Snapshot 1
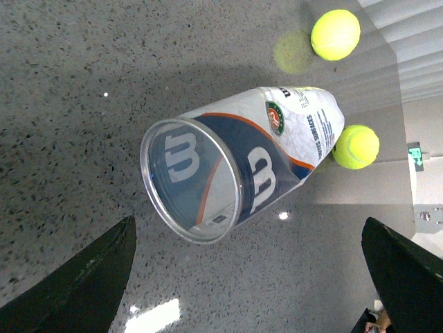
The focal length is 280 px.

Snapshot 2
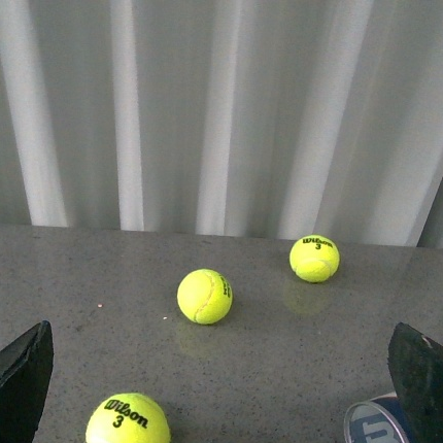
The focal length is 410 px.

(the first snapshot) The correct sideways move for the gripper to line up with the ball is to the right.
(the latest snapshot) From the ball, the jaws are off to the right as seen in the photo.
